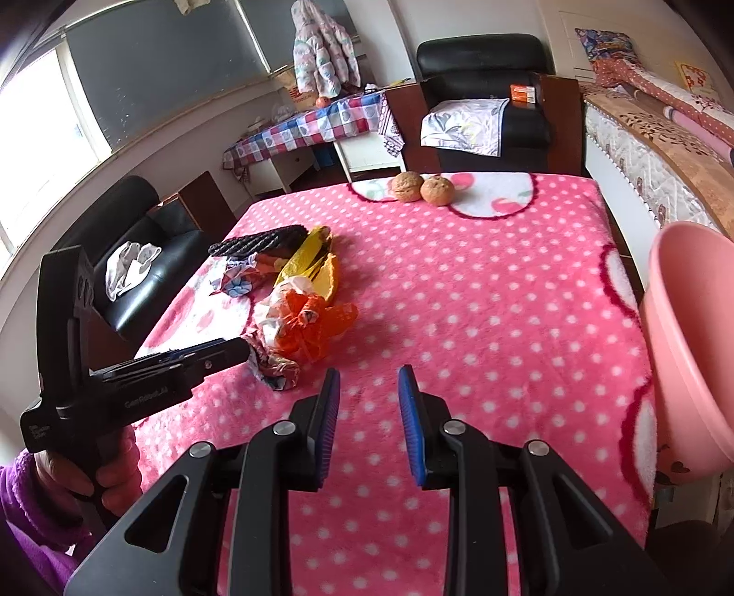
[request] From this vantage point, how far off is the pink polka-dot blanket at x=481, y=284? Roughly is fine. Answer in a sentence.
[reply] Its depth is about 20 cm.
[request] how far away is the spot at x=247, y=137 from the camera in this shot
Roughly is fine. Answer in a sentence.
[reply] Its depth is about 162 cm.
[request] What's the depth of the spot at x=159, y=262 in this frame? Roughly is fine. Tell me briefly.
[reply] 94 cm.
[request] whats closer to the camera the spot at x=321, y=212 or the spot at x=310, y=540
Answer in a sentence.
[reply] The spot at x=310, y=540 is closer to the camera.
